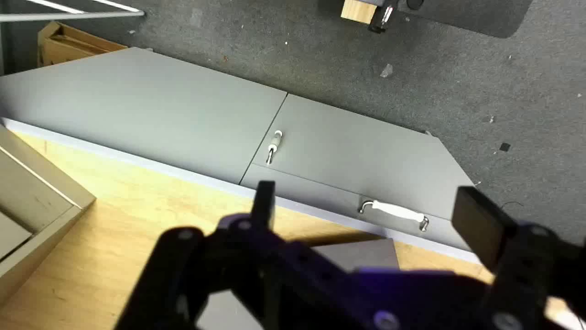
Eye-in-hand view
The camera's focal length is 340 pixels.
Query: how much behind the point at [311, 264] is the point at [221, 239]
I need it in cm.
Result: 2.6 cm
Query: Is the camera more than 3.2 cm away from the point at [353, 311]?
(a) No (b) Yes
Result: (b) Yes
Query: Give me the direct distance from the point at [353, 311] to the point at [261, 206].
(a) 3.5 cm (b) 1.7 cm (c) 6.9 cm
Result: (c) 6.9 cm
Query: Between the point at [274, 275] and the point at [261, 206], what's closest to the camera?
(a) the point at [274, 275] (b) the point at [261, 206]
Result: (a) the point at [274, 275]
Query: Is the gap between the camera and the point at [389, 283] smaller than 4.1 cm?
(a) Yes (b) No
Result: (b) No
Query: Roughly how far is the point at [274, 275] from the point at [202, 304] in the actual scene?
(a) 4.0 cm (b) 2.1 cm
Result: (a) 4.0 cm
